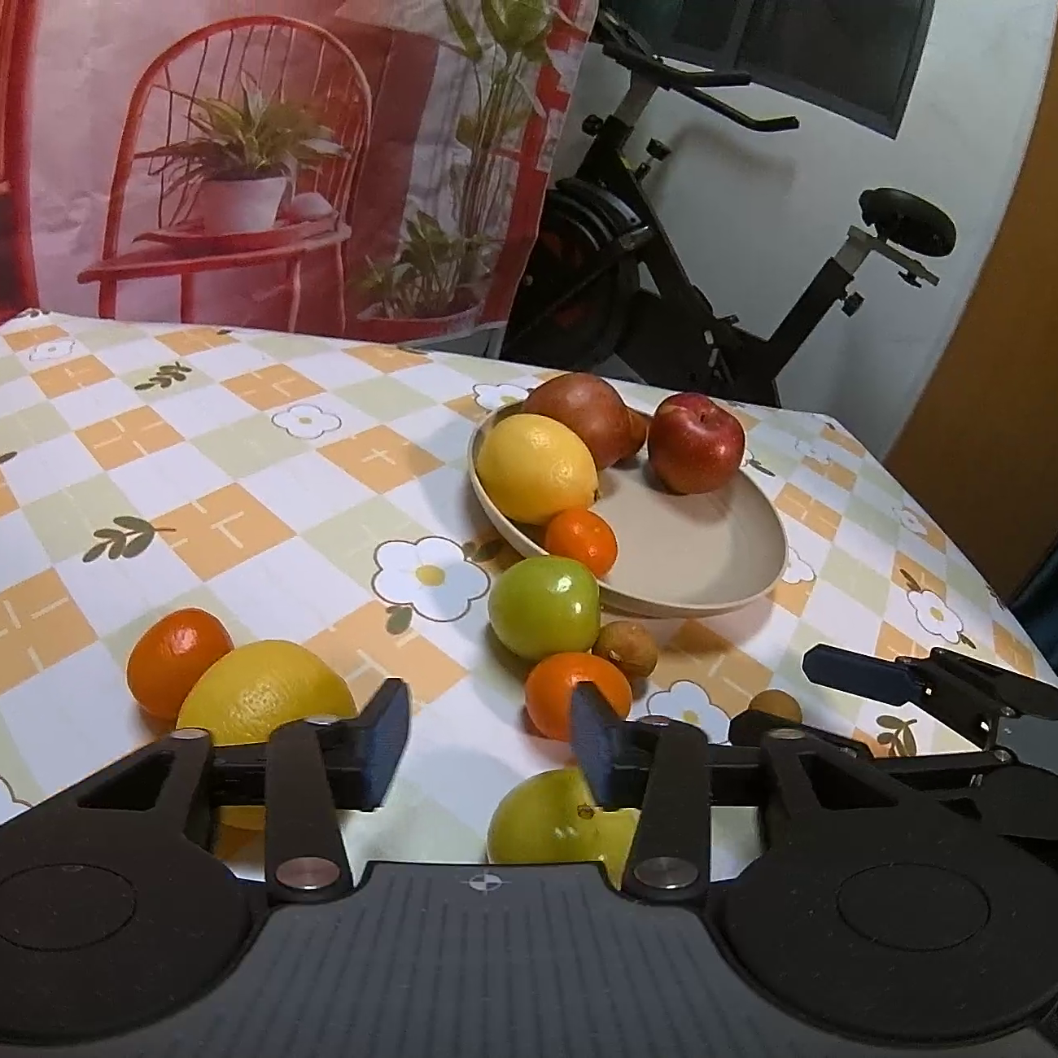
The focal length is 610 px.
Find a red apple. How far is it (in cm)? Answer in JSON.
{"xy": [695, 439], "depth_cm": 35.1}
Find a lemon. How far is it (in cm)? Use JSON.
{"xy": [265, 684], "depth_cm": 16.6}
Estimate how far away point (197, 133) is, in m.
0.588
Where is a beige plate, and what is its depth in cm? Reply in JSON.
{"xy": [695, 556], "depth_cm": 34.0}
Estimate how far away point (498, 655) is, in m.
0.262
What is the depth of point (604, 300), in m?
1.295
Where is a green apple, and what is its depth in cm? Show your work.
Pixel: (541, 601)
Edge pixels: (488, 609), (599, 609)
Span in pixels = 599 - 488 = 111 px
Physical span ≈ 4.5 cm
Depth = focal length * physical span / span in pixels = 610 * 4.5 / 111 = 24.7 cm
